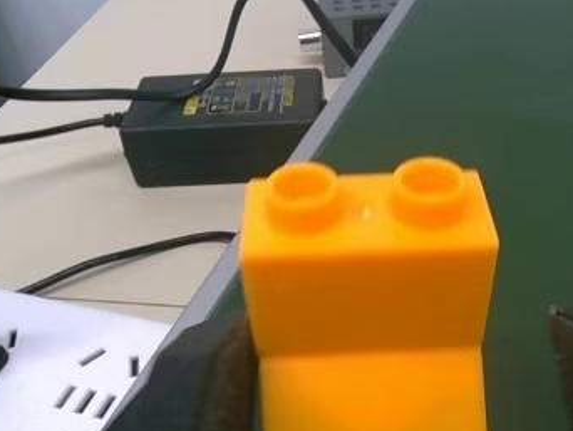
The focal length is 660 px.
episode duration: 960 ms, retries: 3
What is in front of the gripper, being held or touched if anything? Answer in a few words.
An orange toy block
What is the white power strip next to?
The white power strip is next to the edge of the green surface, at the lower left.
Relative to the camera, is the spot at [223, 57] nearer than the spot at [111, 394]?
nope
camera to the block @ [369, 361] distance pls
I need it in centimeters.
9.6 cm
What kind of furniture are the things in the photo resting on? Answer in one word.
Table
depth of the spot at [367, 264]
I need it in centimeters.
8.7 cm
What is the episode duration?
The episode duration is 960 ms.
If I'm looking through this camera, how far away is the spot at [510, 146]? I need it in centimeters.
17.6 cm
